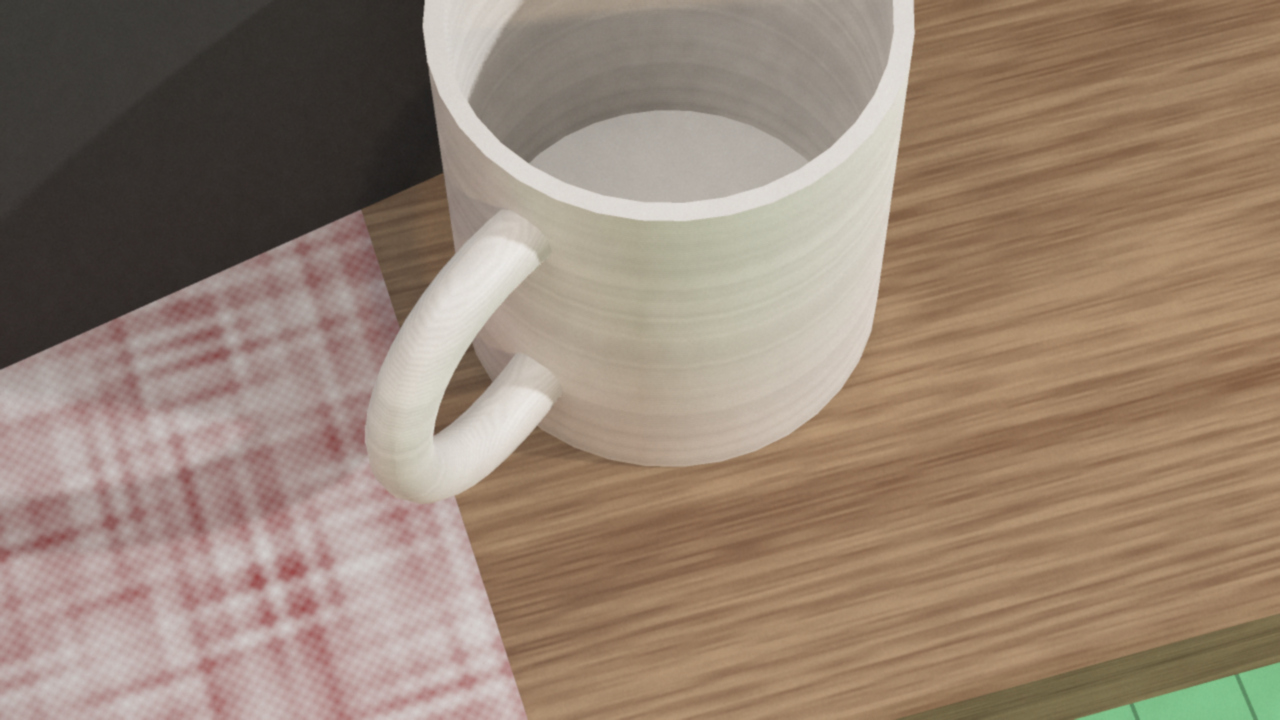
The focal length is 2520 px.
Question: How far is pixel (479, 224) located from the mug @ (636, 281)? Tell me briefly.
Answer: That's roughly 2.9 cm.

Question: What's the camera's distance to pixel (479, 224)? Tell me briefly.
Answer: Around 38.4 cm.

Question: How far is it from pixel (423, 330) over to pixel (871, 567)? Tell me briefly.
Answer: Approximately 9.6 cm.

Question: does the camera sit more than 70 cm from pixel (1142, 480)
Return a boolean.
Answer: False

Question: quick q: pixel (871, 567) farther from cam than pixel (423, 330)? Return a boolean.
Answer: True

